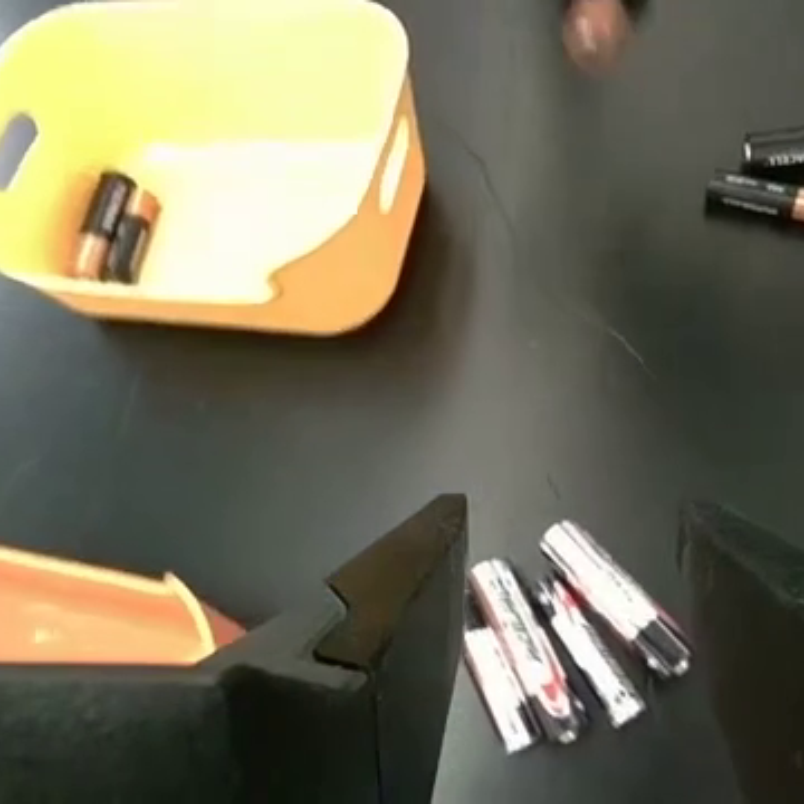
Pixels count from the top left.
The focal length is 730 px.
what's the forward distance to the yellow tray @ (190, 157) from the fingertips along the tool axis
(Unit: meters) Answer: ~0.232 meters
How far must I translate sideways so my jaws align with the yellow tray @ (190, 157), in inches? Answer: left 5.8 inches
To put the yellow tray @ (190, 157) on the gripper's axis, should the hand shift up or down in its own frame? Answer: up
